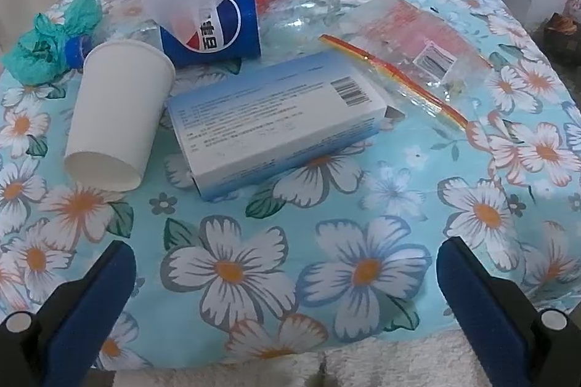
Along its longest axis, the flat box at (280, 121) measures 5.3 in.
The direct distance between the paper cup at (119, 117) and the flowered table at (347, 259) works out to 6.3 in.
